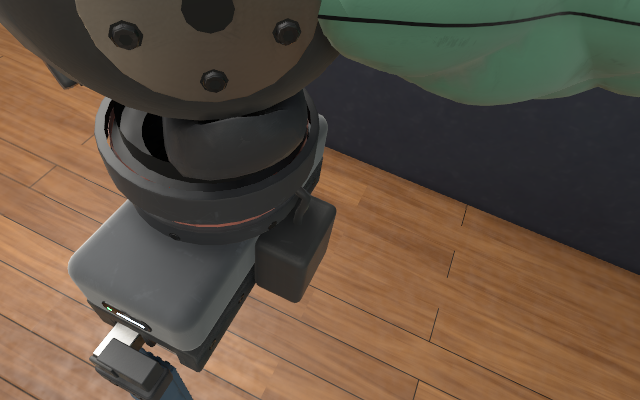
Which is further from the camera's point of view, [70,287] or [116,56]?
[70,287]

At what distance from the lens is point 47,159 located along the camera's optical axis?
1.73m

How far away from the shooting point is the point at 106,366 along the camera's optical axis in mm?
146

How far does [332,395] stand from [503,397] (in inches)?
22.68

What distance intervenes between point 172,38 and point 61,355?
60.46 inches

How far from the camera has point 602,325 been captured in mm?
1573

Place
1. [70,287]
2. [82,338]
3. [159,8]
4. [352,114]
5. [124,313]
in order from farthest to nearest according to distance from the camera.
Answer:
[352,114]
[70,287]
[82,338]
[124,313]
[159,8]

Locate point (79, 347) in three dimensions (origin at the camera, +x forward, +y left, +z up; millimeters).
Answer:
(1303, 764, -469)

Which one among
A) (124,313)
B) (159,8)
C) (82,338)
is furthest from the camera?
(82,338)

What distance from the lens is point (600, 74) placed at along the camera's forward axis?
11.2 cm

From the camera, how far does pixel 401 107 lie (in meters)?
1.64

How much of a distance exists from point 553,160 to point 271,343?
1.22 meters

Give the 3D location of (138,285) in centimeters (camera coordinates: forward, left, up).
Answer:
(12.6, 5.6, -2.6)

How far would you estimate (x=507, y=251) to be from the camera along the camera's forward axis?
172.9cm

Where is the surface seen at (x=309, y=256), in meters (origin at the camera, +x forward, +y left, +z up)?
(0.149, 0.004, -0.021)

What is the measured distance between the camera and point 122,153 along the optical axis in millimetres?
124

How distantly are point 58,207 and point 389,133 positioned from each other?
1362 mm

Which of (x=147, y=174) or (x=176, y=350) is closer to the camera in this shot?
(x=147, y=174)

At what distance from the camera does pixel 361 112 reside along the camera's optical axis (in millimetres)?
1737

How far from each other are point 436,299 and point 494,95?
5.117 feet

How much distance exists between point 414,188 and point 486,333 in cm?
68.5

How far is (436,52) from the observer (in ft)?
0.26

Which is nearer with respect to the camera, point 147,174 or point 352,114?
point 147,174
